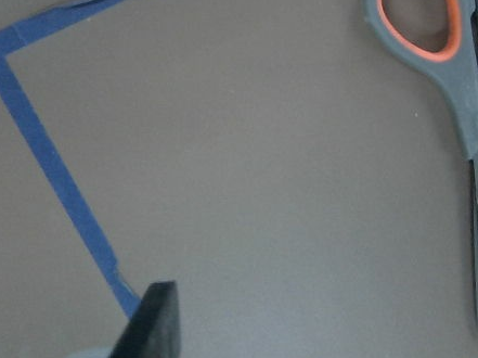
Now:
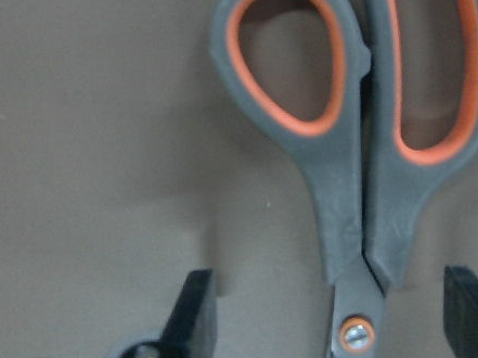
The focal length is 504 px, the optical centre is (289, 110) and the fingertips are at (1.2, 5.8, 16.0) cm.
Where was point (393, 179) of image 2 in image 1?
out of view
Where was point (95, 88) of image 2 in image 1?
[288, 60]
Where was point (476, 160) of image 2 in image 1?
out of view
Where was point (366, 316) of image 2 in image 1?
out of view
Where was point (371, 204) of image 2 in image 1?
out of view
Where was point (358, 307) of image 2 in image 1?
out of view
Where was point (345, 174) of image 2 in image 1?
[470, 81]
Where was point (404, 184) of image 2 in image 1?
out of view
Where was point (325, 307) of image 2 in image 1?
[466, 176]
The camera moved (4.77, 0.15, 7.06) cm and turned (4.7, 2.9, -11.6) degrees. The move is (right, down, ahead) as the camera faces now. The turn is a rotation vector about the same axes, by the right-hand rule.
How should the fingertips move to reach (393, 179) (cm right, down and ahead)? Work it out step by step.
Match in image 1: out of view, so can't triangulate
Depth by eye ≈ 14.2 cm
Right of the camera = (x − centre x) × depth / focal length = (393 − 289) × 14.2 / 504 = 2.9 cm
Down from the camera = (y − centre y) × depth / focal length = (179 − 110) × 14.2 / 504 = 1.9 cm
From the fingertips = (right, down, depth) − fingertips = (2.9, 1.9, 14.2) − (1.2, 5.8, 16.0) = (1.7, -3.9, -1.8) cm
Would closing now pinch that exact spot? no
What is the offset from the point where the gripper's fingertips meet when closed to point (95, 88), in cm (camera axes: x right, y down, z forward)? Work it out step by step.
Match in image 1: (288, 60)
Lens distortion: small
With the camera's turn undone = (288, 60) rotated by (-4.7, -2.9, 11.6) degrees = (269, 99)
Parallax in x = 269 − 95 = 174 px
Pixels from centre = 269 − 289 = -20 px
Depth = (focal length × move right − pixels from centre × move ahead) / parallax = (504 × 4.77 − (-20) × 7.06) / 174 = (2404.08 − (-141.2)) / 174 = 2545.28 / 174 = 14.6 cm
Right of the camera = (x − centre x) × depth / focal length = (95 − 289) × 14.6 / 504 = -5.6 cm
Down from the camera = (y − centre y) × depth / focal length = (88 − 110) × 14.6 / 504 = -0.6 cm
From the fingertips = (right, down, depth) − fingertips = (-5.6, -0.6, 14.6) − (1.2, 5.8, 16.0) = (-6.8, -6.4, -1.4) cm
Would closing now pinch that exact spot? no
